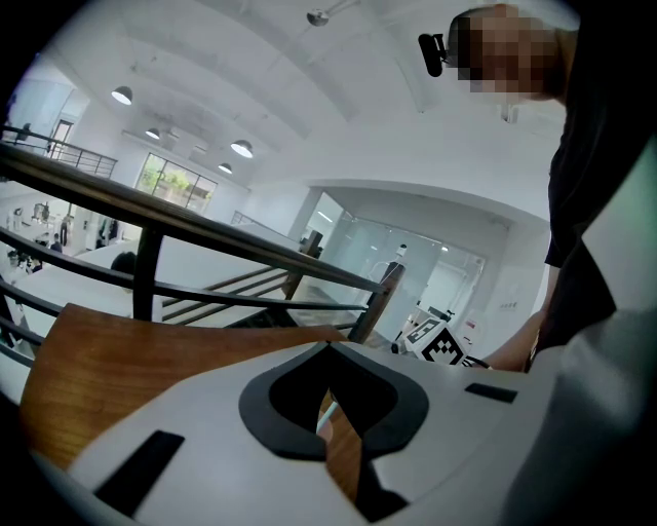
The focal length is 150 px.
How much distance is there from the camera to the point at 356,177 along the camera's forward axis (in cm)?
204.3

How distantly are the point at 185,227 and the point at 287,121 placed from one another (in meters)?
4.386

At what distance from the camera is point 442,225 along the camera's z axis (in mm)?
2733

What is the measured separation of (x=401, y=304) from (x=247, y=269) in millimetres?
3057

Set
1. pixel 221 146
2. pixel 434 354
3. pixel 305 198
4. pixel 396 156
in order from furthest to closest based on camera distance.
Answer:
1. pixel 221 146
2. pixel 305 198
3. pixel 396 156
4. pixel 434 354

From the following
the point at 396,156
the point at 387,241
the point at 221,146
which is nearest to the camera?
the point at 396,156

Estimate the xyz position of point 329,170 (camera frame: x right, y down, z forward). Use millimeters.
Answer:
(29, -1646, 2493)

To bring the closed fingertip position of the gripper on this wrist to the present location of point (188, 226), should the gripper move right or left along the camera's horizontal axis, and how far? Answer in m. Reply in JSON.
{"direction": "left", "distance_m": 0.365}

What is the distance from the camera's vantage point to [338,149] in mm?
2470

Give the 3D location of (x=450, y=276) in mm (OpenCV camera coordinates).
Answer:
(4471, 497, 4782)

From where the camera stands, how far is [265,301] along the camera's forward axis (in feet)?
1.988

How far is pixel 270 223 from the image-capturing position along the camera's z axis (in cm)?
391.0

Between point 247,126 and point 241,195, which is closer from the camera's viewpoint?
point 247,126

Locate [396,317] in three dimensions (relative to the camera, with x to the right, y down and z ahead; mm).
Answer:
(1516, 1198, 3122)

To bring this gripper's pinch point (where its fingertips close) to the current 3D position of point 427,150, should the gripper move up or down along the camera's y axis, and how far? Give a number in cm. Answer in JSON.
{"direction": "up", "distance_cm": 141.0}

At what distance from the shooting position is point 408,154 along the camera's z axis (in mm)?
1585

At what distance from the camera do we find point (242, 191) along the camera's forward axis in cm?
563.6

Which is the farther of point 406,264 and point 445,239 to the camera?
point 406,264

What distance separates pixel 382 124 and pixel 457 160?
1.475 m

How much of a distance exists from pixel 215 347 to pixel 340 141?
11.140 ft

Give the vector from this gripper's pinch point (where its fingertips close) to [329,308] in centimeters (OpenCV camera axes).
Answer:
(0.2, 22.6, 81.9)

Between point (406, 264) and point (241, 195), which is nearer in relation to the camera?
point (406, 264)

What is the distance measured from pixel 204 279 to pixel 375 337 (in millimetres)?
3105

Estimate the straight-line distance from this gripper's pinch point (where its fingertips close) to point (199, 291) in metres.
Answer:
0.538

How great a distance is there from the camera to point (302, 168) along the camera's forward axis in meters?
3.090

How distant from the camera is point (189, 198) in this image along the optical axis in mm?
4706

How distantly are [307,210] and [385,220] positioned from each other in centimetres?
191.2
